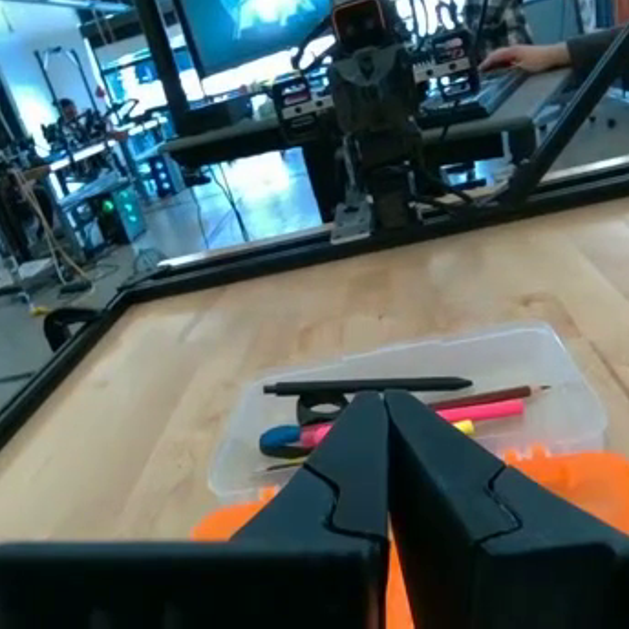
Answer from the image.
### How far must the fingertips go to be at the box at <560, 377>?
32.5 centimeters

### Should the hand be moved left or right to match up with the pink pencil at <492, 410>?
Right

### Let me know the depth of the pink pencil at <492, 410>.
36.9 centimeters

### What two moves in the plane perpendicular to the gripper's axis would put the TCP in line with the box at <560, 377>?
Right by 14.8 centimeters and down by 12.5 centimeters

